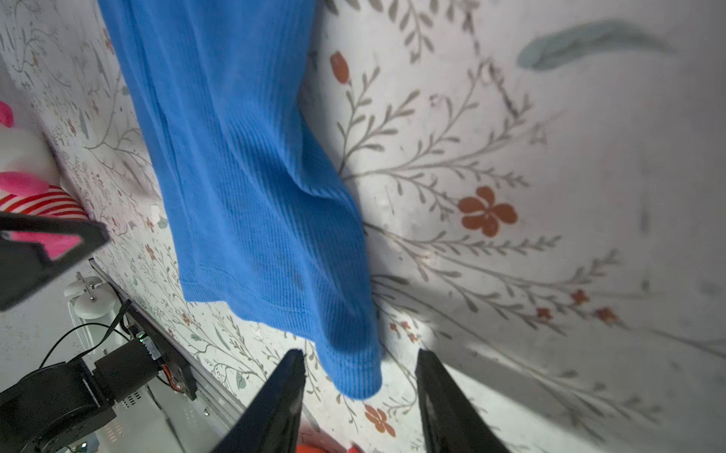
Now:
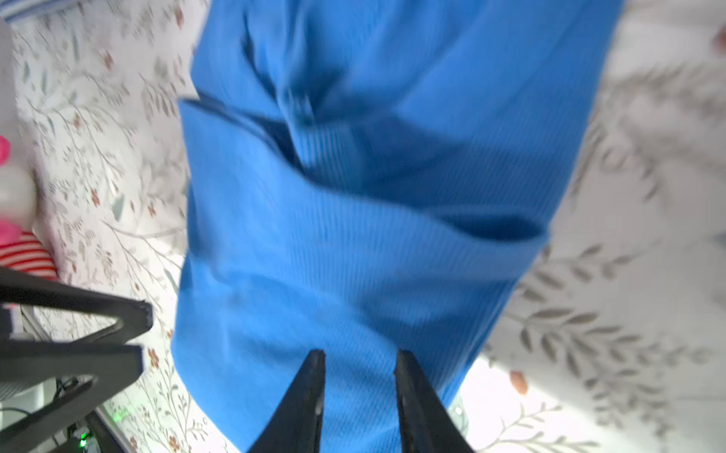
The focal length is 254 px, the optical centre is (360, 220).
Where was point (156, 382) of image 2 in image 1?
[159, 272]
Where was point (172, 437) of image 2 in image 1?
[183, 314]
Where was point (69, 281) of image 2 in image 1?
[94, 218]
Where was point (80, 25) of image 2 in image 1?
out of view
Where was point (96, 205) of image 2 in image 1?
[75, 134]
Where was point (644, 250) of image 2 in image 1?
out of view
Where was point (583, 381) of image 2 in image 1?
[385, 12]
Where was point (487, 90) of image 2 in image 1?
out of view
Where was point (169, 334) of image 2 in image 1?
[148, 223]
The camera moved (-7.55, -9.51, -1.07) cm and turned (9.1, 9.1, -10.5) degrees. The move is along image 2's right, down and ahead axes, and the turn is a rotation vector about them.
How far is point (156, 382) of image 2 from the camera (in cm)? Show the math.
Same point in image 1: (159, 272)
Lens distortion: small, but non-square pixels can throw off triangulation
Depth by eye ≈ 24.0 cm
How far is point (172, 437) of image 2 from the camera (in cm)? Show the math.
Same point in image 1: (183, 314)
Lens distortion: small, but non-square pixels can throw off triangulation
Depth by eye ≈ 23.7 cm
